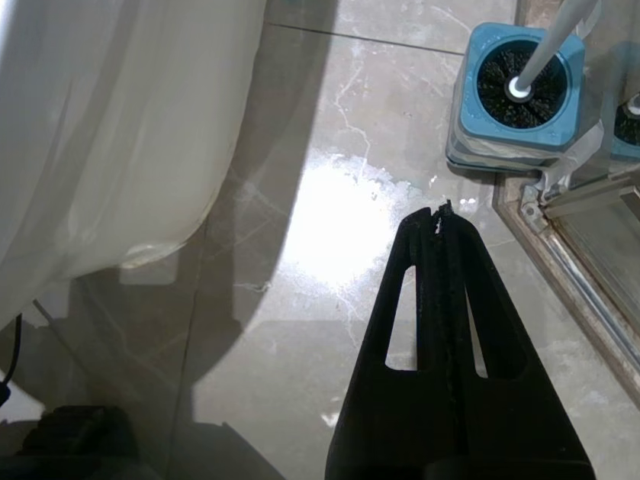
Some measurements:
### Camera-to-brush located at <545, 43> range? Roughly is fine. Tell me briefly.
33 centimeters, roughly.

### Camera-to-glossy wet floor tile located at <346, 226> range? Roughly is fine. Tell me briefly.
58 centimeters, roughly.

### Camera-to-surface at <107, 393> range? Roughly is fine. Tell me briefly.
62 centimeters, roughly.

